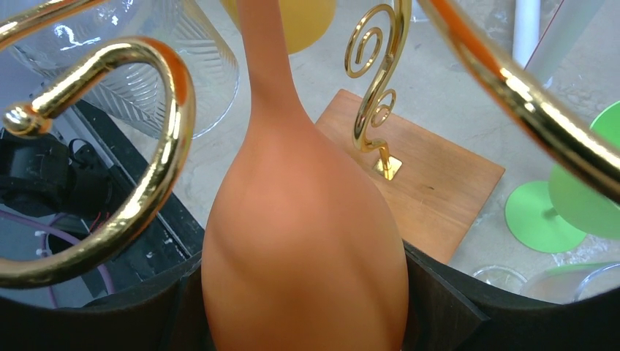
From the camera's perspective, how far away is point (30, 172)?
339 millimetres

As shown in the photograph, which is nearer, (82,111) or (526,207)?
(526,207)

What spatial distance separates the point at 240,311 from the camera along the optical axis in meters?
0.079

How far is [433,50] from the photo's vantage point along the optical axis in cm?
41.2

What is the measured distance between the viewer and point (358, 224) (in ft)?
0.272

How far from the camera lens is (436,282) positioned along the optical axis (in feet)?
0.286

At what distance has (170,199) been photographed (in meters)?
0.444

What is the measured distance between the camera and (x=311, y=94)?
437 millimetres

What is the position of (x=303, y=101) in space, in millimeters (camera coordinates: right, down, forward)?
(-18, -108, 437)

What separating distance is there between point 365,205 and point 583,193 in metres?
0.181

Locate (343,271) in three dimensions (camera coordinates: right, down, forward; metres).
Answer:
(0.007, 0.023, 0.080)

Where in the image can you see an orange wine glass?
(303, 248)

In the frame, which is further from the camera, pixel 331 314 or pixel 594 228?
pixel 594 228

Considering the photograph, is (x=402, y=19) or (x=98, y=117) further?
(x=98, y=117)

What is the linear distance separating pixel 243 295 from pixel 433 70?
0.401 metres

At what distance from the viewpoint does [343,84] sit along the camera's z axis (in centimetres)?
42.9

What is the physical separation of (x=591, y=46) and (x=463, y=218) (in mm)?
258

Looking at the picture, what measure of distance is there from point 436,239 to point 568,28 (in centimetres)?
20.9
